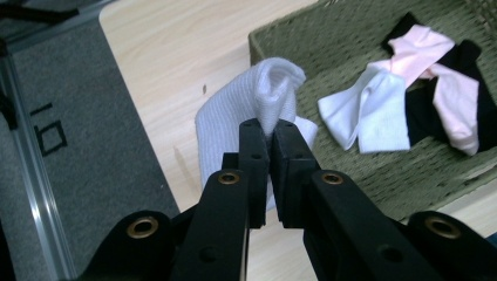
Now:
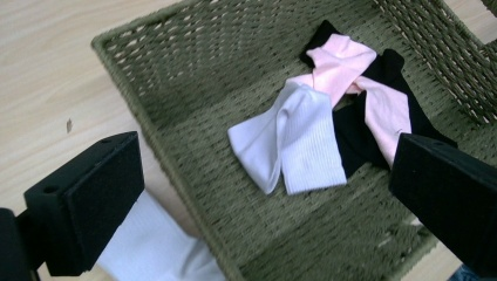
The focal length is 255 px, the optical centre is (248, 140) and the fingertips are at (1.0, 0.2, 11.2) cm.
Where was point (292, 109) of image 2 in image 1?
[374, 87]
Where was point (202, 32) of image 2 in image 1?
[312, 26]
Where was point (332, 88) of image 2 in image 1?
[407, 73]
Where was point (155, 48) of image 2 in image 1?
[280, 38]
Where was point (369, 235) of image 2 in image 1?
[423, 188]
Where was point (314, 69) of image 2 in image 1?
[393, 56]
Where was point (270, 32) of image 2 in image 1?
[359, 23]
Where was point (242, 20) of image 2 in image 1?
[341, 16]
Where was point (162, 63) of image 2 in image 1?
[279, 48]
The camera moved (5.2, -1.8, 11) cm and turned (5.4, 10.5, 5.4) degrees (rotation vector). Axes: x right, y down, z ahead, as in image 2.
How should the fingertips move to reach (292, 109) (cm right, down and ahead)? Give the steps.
In image 1: (374, 87)
Lens distortion: small
Without the rotation = (374, 87) rotated by (-5.4, -10.5, -5.4) degrees = (315, 106)
Disparity in x = 315 - 292 = 23 px
Pixels from centre = 315 - 248 = 67 px
Depth = (focal length · move right - pixels from centre · move ahead) / disparity = (255 · 5.2 - 67 · 11) / 23 = (1326 - 737) / 23 = 589 / 23 = 25.6 cm
Right of the camera = (x - centre x) · depth / focal length = (292 - 248) · 25.6 / 255 = 4.4 cm
Down from the camera = (y - centre y) · depth / focal length = (109 - 140) · 25.6 / 255 = -3.1 cm
From the fingertips = (right, down, depth) - fingertips = (4.4, -3.1, 25.6) - (1.0, 0.2, 11.2) = (3.4, -3.3, 14.4) cm
Would closing now pinch that exact spot? no
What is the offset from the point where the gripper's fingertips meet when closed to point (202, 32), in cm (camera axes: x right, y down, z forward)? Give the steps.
In image 1: (312, 26)
Lens distortion: small
Without the rotation = (312, 26) rotated by (-5.4, -10.5, -5.4) degrees = (253, 53)
Disparity in x = 253 - 202 = 51 px
Pixels from centre = 253 - 248 = 5 px
Depth = (focal length · move right - pixels from centre · move ahead) / disparity = (255 · 5.2 - 5 · 11) / 51 = (1326 - 55) / 51 = 1271 / 51 = 24.9 cm
Right of the camera ≈ -4.6 cm
Down from the camera ≈ -10.7 cm
From the fingertips = (right, down, depth) - fingertips = (-4.6, -10.7, 24.9) - (1.0, 0.2, 11.2) = (-5.6, -10.9, 13.7) cm
Would closing now pinch that exact spot? no
